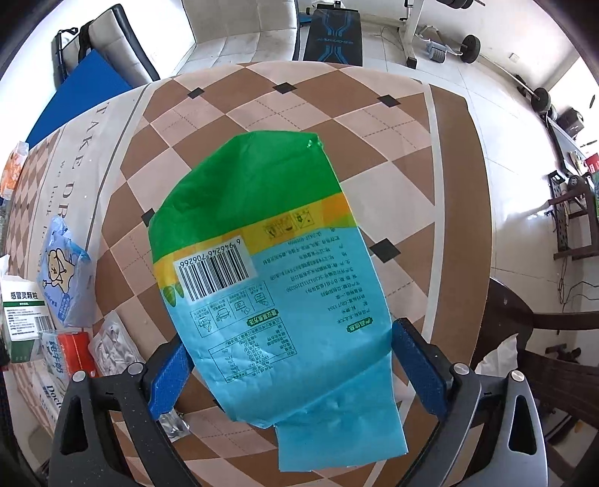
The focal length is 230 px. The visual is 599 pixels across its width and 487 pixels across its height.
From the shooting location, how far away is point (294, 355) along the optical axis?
102 mm

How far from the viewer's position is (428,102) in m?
0.152

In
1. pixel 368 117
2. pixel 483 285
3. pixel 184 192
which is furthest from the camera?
pixel 368 117

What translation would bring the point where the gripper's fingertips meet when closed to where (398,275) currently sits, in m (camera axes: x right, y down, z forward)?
(0.064, -0.023, 0.011)

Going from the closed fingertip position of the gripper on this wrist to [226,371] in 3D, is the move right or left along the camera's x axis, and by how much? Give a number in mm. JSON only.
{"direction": "left", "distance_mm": 35}

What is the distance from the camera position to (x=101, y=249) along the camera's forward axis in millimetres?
162

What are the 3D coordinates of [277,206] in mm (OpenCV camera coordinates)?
(-9, -22, 103)

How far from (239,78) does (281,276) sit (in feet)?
0.644

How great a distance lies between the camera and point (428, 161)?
5.75 inches

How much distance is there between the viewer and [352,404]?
109mm

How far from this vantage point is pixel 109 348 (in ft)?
0.467

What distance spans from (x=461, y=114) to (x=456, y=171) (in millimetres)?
75

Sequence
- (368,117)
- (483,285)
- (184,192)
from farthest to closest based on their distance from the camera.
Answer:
(368,117) → (483,285) → (184,192)

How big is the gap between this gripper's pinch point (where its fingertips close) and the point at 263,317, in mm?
34

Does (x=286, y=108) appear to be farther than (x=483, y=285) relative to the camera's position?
Yes

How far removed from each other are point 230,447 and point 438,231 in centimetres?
23.3

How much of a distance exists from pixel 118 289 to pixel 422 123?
0.973 ft

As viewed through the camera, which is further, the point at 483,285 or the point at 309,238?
the point at 483,285

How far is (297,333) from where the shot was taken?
0.337ft

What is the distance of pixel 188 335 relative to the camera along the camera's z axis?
3.60 inches

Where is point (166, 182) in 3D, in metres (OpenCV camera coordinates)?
(-0.109, -0.060, 0.161)

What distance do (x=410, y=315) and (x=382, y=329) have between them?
0.041 metres

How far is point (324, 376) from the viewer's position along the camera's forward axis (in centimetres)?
10.4

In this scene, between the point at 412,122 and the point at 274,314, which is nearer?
the point at 274,314

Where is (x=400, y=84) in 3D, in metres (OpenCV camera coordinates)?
(0.095, -0.158, 0.156)

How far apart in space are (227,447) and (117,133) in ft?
1.105

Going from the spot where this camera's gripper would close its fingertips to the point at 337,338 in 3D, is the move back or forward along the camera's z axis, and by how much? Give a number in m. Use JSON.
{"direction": "back", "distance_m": 0.024}
